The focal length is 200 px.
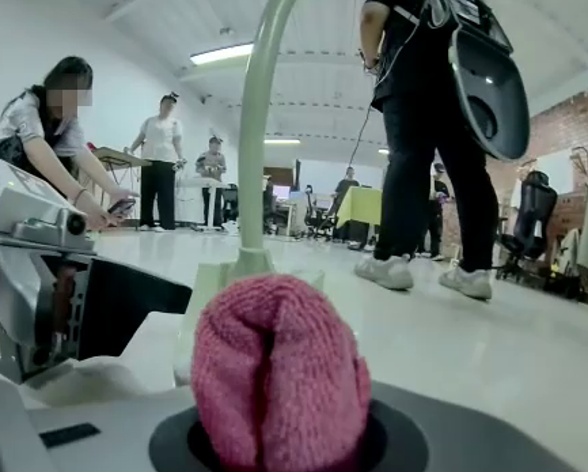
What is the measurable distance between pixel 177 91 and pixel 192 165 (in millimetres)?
1488

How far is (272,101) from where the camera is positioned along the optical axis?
428.3cm

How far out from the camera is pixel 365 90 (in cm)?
346.0

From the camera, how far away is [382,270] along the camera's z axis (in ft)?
2.00

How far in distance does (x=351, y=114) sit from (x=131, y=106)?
422.9 cm

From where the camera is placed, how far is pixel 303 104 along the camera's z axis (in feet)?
14.03

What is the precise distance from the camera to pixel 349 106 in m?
4.11

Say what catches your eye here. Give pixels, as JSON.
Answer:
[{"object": "brush handle", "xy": [254, 99]}, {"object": "folded cloth", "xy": [279, 377]}]

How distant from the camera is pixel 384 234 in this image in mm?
621

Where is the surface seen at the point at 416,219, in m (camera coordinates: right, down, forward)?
(0.380, -0.059, 0.587)

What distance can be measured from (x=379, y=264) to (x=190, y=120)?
4.68 m

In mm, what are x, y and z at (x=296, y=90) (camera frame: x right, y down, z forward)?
(59, -2987, 3824)

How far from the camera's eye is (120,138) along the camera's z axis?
2.31 meters

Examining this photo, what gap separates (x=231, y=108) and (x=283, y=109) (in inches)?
49.92

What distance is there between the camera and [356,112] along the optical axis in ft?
13.85
